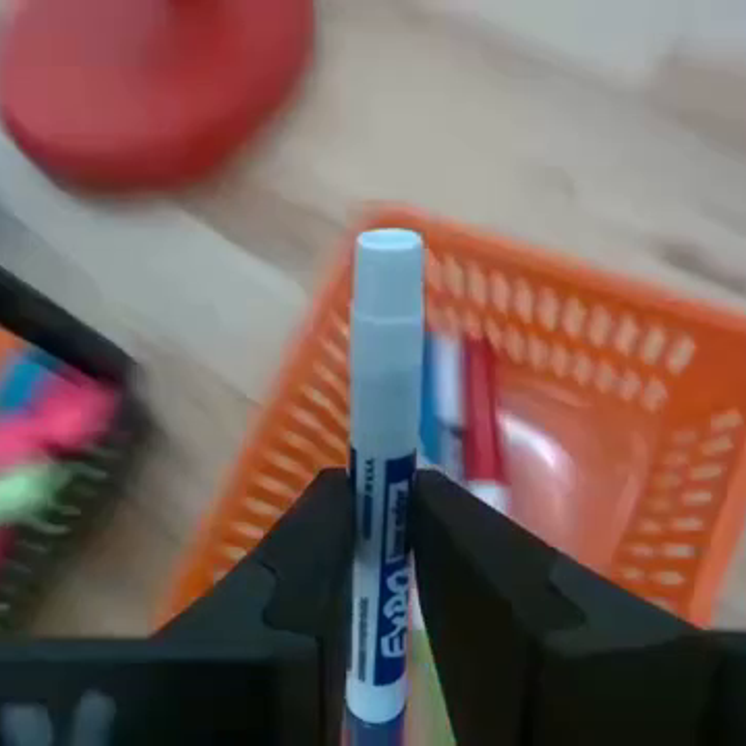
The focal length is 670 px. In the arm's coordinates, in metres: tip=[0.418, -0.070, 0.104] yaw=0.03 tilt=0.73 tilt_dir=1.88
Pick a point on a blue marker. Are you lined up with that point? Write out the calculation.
Blue marker: at (388, 255)
Going straight down, the gripper lands at: (381, 490)
Error right in the image ≈ 0.006 m
Error up in the image ≈ 0.025 m
Image right, in the arm's axes = (cos(yaw), sin(yaw)) = (cos(0.03), sin(0.03)) = (1.000, 0.030)
Image up, in the arm's axes = (-sin(yaw), cos(yaw)) = (-0.030, 1.000)
Move = error right × image right + error up × image up = 0.006 × (1.000, 0.030) + 0.025 × (-0.030, 1.000) = (0.005, 0.025) m
Target = tip + move = (0.418, -0.070) + (0.005, 0.025) = (0.423, -0.045) m
Distance to move = √(0.005² + 0.025²) = 0.025 m
Lined up (within 0.02 m)? 0.025 ≥ 0.02, so no
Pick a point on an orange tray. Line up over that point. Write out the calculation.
Orange tray: at (678, 365)
Going straight down, the gripper lands at: (381, 490)
Error right in the image ≈ 0.070 m
Error up in the image ≈ 0.045 m
Image right, in the arm's axes = (cos(yaw), sin(yaw)) = (cos(0.03), sin(0.03)) = (1.000, 0.030)
Image up, in the arm's axes = (-sin(yaw), cos(yaw)) = (-0.030, 1.000)
Move = error right × image right + error up × image up = 0.070 × (1.000, 0.030) + 0.045 × (-0.030, 1.000) = (0.069, 0.047) m
Target = tip + move = (0.418, -0.070) + (0.069, 0.047) = (0.487, -0.023) m
Distance to move = √(0.069² + 0.047²) = 0.083 m
Lined up before moving (within 0.02 m)? 0.083 ≥ 0.02, so no
